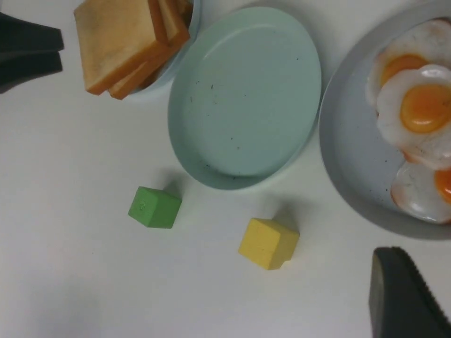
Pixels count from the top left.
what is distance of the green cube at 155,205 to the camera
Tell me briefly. Its depth is about 17.6 inches.
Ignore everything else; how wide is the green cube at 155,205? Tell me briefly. About 1.9 inches across.
